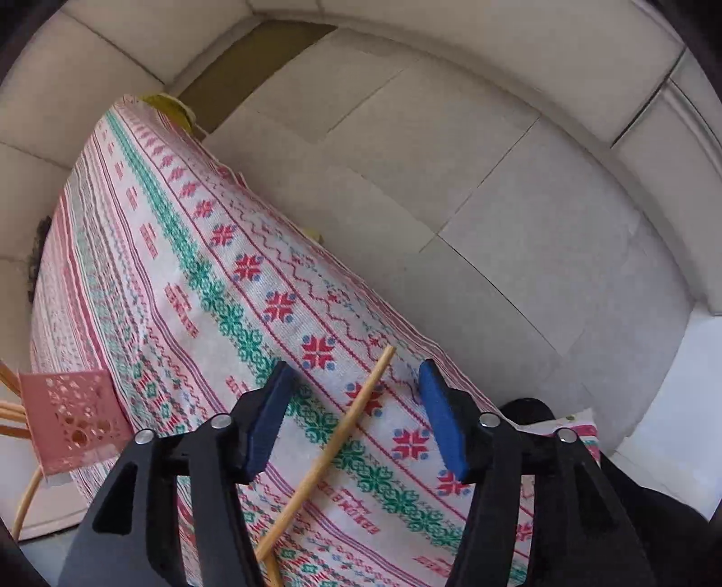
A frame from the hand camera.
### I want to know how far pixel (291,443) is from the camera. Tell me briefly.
Maybe 0.117 metres.

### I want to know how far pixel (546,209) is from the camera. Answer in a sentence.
It's roughly 0.371 metres from the lens.

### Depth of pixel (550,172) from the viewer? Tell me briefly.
Close to 0.369 metres.

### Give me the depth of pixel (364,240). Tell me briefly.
Depth: 0.441 metres.

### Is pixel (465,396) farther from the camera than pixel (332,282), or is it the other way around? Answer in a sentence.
Pixel (332,282) lies farther out.

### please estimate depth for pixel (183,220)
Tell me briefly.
Looks like 0.146 metres.

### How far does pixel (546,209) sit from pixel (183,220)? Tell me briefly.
About 0.494 metres.

